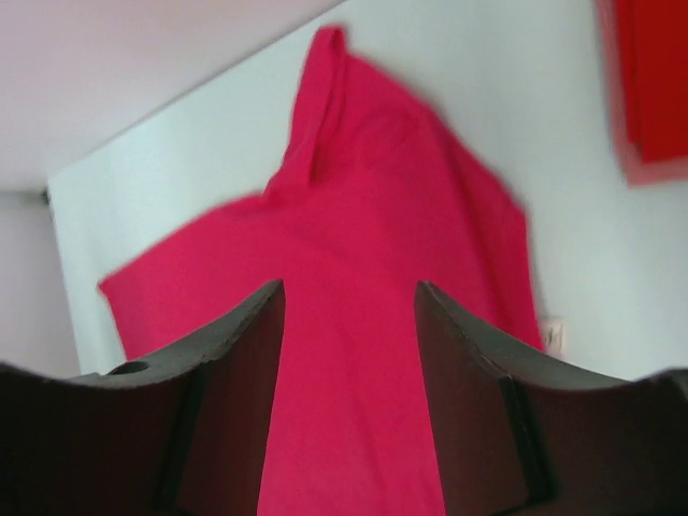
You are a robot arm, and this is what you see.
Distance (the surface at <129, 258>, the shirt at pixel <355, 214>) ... 41 cm
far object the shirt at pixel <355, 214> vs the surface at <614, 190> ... the shirt at pixel <355, 214>
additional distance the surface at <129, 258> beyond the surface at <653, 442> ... 60 cm
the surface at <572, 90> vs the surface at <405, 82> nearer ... the surface at <572, 90>
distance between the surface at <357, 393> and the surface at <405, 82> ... 32 cm
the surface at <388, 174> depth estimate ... 39 cm
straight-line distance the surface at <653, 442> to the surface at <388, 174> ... 37 cm
